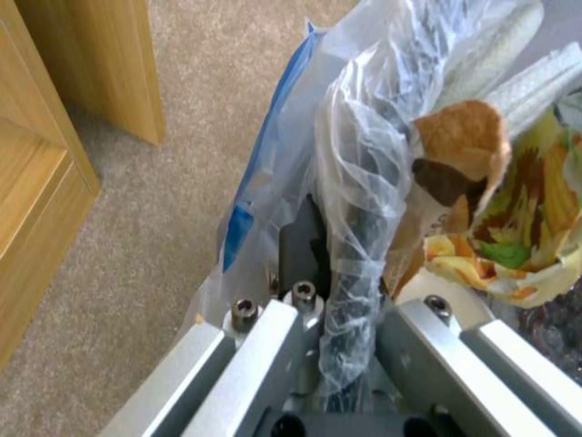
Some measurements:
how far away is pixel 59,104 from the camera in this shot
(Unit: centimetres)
roughly 30.3 centimetres
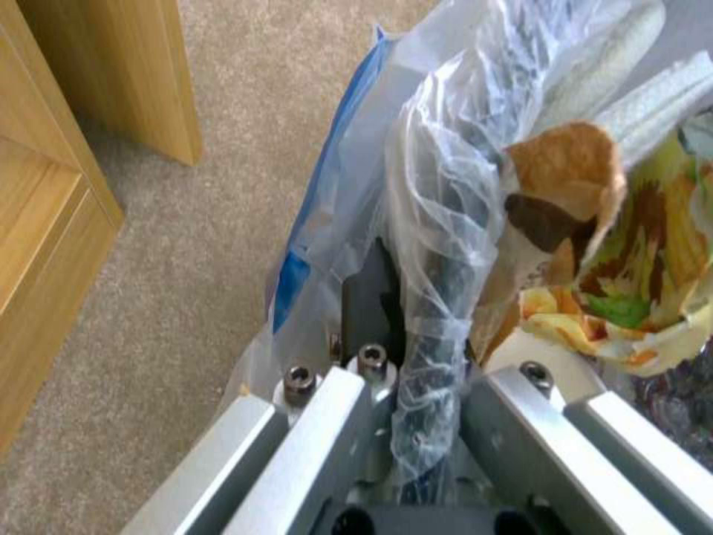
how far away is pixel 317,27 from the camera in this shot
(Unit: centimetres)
roughly 60.2 centimetres
